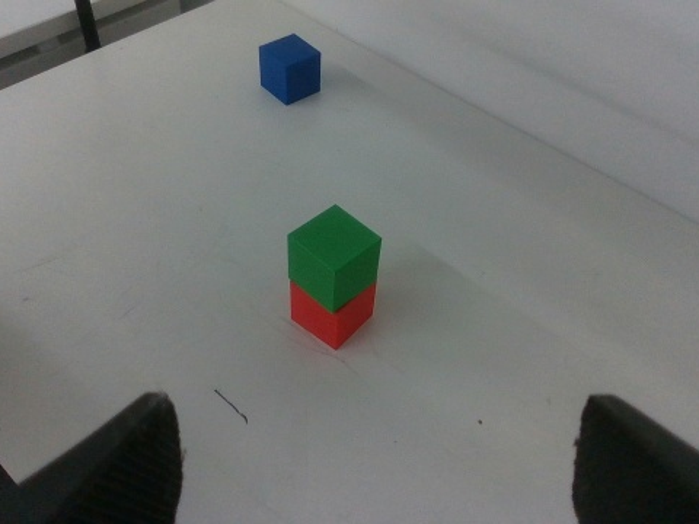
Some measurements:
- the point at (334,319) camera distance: 0.516 metres
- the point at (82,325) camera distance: 0.549 metres
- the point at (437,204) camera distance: 0.655 metres
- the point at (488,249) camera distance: 0.623 metres
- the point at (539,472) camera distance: 0.487 metres
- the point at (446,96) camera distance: 0.774 metres
